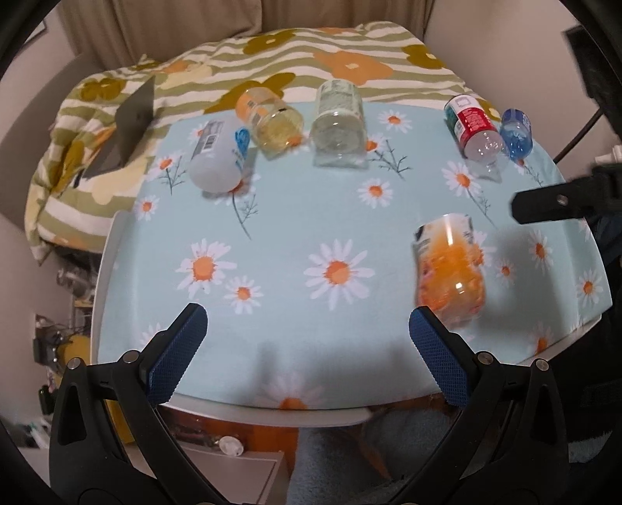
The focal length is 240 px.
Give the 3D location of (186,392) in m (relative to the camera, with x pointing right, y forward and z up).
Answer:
(-0.117, 0.170, -0.147)

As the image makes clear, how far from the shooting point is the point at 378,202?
0.818 feet

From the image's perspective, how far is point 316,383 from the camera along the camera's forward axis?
176mm

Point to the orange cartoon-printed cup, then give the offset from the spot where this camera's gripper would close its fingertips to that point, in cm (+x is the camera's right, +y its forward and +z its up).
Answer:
(451, 268), offset (10.9, 2.9, 1.1)

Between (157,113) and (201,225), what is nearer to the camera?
(201,225)

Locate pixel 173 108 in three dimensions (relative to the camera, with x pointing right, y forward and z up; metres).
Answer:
(-0.498, 0.681, 0.475)

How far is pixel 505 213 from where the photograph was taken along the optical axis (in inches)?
9.37

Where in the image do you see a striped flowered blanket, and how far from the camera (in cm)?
(272, 62), 71.8 cm

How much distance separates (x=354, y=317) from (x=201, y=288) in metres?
0.149

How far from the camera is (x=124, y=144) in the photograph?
53.2 centimetres

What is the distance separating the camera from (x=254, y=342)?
7.64 inches

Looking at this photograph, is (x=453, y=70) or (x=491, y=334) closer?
(x=491, y=334)

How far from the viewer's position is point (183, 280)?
8.69 inches

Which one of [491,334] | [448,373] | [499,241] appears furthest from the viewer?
[499,241]

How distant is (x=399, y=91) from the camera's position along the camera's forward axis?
0.618 metres

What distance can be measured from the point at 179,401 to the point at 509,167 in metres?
0.522

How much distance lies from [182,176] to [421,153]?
319 mm

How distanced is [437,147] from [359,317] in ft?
0.833

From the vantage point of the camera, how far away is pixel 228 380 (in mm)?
178
